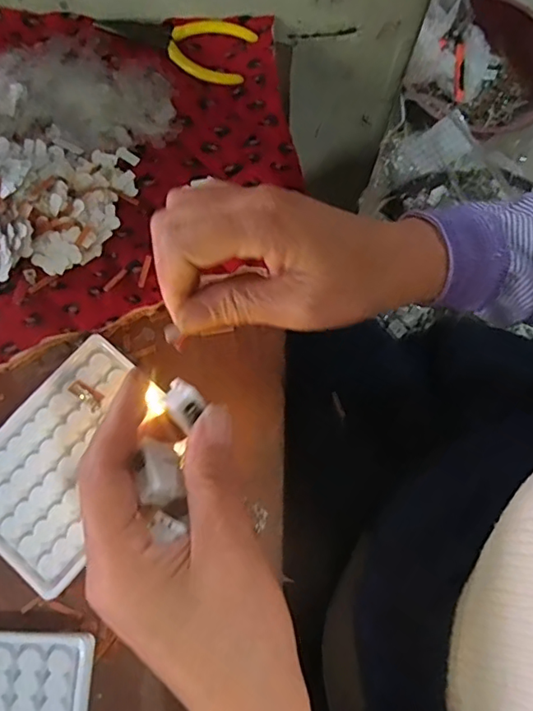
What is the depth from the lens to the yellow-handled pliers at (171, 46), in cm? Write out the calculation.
Opposite edges: (93, 23), (258, 39)
Physical size across the view ~ 12.6 cm
Size in the image = sqrt((258 - 93)**2 + (39 - 23)**2) = 166 px
Focal length ~ 540 px
Depth = focal length * physical size / size in the image = 540 * 12.6 / 166 = 41.0 cm
